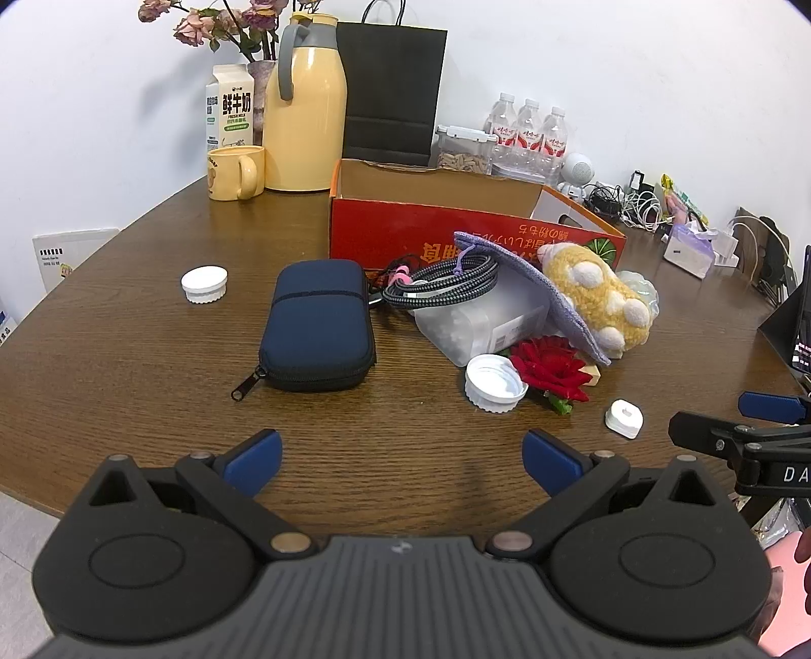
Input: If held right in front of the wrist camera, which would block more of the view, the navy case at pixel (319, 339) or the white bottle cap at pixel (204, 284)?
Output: the navy case
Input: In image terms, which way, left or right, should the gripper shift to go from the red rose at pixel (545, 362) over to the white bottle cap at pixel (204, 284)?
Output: left
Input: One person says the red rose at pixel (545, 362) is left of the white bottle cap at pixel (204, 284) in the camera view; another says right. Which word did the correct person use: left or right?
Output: right
